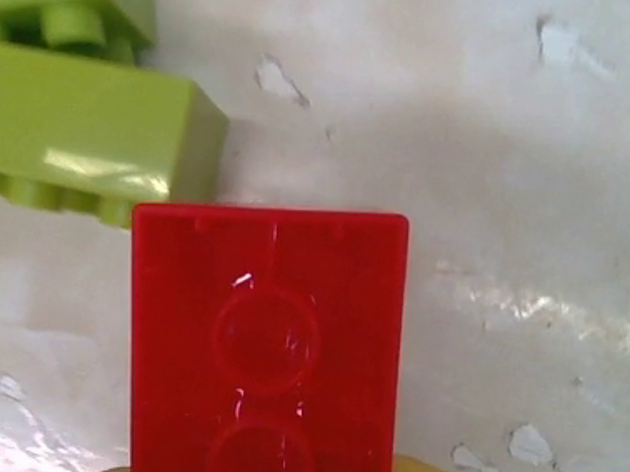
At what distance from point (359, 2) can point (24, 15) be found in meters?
0.06

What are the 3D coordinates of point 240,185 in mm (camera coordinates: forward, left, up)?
(125, 14, 10)

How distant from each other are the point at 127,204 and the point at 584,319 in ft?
0.27

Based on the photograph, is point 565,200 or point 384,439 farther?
point 565,200

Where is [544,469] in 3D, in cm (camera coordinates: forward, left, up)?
(12.3, -4.2, -4.3)

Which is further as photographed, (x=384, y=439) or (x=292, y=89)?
(x=292, y=89)

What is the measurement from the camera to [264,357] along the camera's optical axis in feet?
0.24

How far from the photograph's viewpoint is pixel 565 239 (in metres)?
0.12

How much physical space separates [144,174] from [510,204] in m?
0.07

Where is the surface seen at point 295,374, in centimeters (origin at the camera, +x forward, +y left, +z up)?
(7.3, 0.2, -1.5)

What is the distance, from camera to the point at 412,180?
0.408 feet

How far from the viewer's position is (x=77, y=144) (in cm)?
9.4

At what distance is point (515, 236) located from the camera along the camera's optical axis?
0.406 ft

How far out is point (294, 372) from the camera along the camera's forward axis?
2.87 inches

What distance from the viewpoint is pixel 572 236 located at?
0.405 ft

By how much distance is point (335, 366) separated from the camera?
0.241 ft

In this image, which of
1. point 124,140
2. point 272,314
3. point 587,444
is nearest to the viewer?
point 272,314

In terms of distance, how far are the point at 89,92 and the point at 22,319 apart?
0.183 feet

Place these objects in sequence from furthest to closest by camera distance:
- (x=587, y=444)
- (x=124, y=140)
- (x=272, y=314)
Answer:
(x=587, y=444) > (x=124, y=140) > (x=272, y=314)

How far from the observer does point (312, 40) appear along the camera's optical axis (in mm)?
125

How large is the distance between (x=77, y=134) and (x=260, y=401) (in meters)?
0.05

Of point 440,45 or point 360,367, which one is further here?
point 440,45
